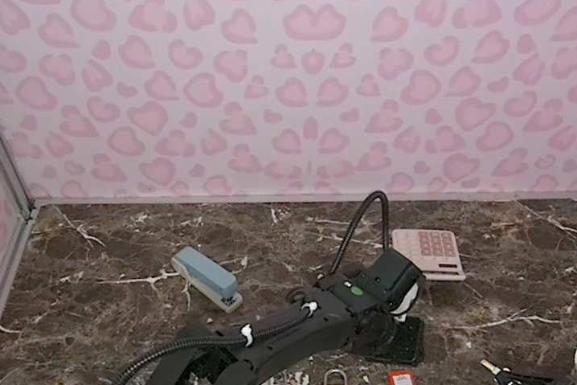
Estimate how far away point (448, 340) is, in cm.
102.2
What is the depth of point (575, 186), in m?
1.255
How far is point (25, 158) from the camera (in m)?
1.189
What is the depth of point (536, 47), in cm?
102.0
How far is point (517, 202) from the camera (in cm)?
123.3
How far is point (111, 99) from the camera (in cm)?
108.5
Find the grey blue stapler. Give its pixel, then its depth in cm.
(214, 282), 103.3 cm
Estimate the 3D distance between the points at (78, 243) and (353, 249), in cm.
53.3
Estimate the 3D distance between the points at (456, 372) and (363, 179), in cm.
44.2
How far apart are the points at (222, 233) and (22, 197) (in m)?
0.425
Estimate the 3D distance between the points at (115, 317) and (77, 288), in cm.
10.3
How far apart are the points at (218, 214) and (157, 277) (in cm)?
19.5
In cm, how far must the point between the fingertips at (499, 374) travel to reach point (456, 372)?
17.5
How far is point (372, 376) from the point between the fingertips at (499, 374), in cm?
22.3
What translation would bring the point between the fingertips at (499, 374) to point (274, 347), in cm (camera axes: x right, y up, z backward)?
-30.1, 6.9, 19.9
